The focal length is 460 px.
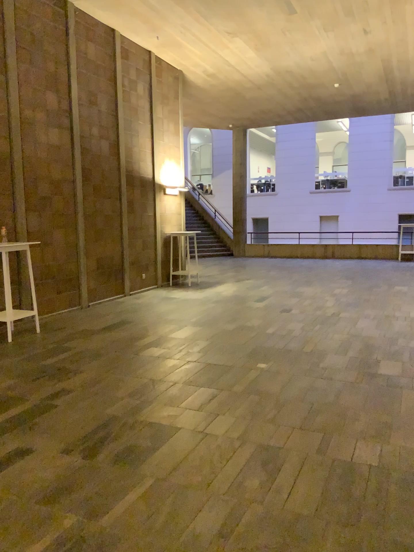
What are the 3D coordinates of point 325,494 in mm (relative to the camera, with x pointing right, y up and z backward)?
(624, -1168, -2393)

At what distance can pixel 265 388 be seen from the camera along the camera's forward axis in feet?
12.7

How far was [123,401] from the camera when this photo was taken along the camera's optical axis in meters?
3.64

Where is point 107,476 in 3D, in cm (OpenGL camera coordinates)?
(-55, -116, -258)

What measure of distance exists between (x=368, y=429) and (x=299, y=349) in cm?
176

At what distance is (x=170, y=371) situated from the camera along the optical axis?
4.34 meters

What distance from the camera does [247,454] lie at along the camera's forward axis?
9.20 ft

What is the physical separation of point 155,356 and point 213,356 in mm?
610

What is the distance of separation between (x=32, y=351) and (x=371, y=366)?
3.47m

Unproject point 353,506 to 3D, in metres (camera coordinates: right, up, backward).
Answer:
(0.73, -1.18, -2.28)

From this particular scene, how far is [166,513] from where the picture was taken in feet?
7.38

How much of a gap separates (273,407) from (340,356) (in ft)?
4.63

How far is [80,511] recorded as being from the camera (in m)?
2.27

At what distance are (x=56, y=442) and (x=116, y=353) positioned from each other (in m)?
1.89

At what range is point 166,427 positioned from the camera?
3.19 meters

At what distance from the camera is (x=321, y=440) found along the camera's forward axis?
297 cm

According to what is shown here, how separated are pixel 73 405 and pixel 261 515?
1.88m

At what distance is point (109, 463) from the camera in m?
2.72
